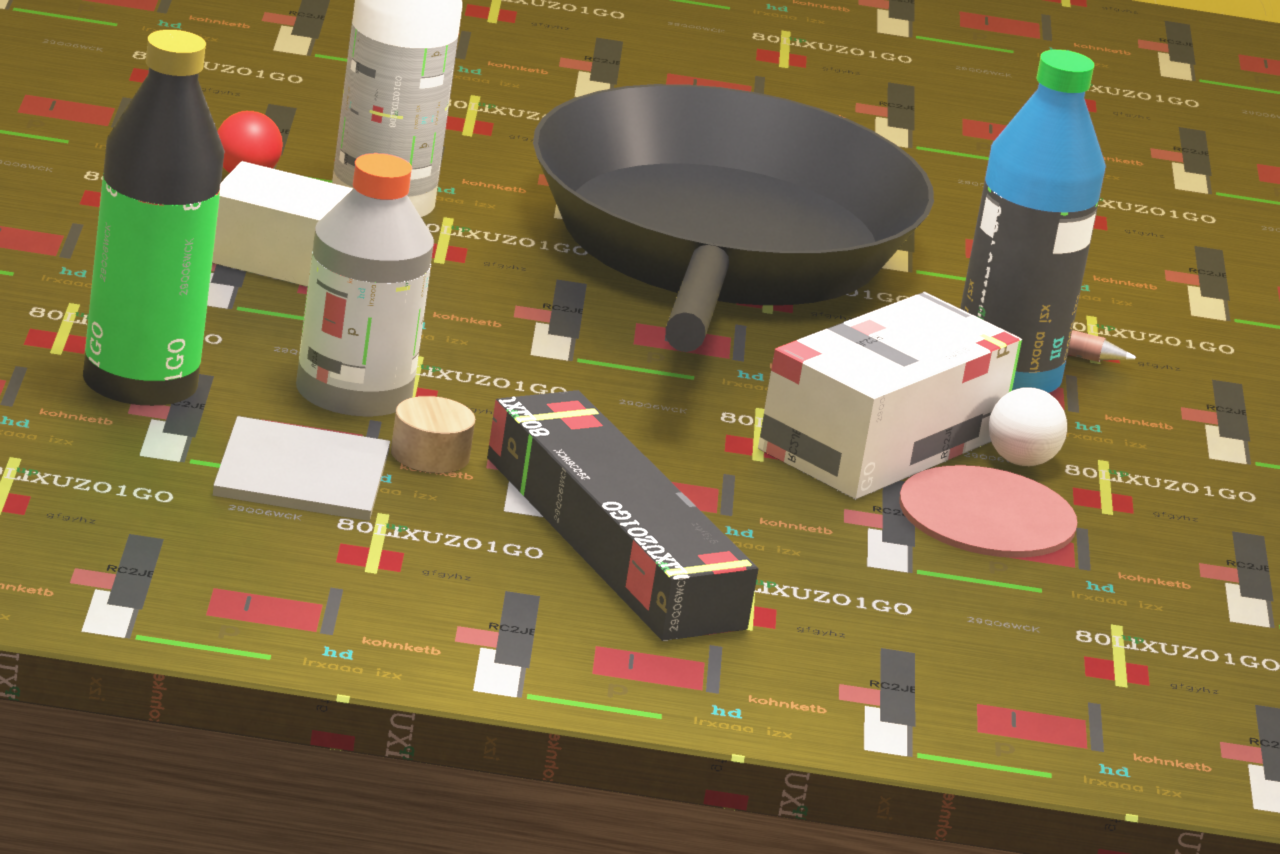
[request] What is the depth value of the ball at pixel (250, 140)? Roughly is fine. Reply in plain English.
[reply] 2.8 m from the camera.
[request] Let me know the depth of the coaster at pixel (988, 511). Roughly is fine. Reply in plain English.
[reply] That's 2.5 m.
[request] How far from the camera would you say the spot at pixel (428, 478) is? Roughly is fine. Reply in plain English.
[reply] The camera is 2.5 m from the spot at pixel (428, 478).
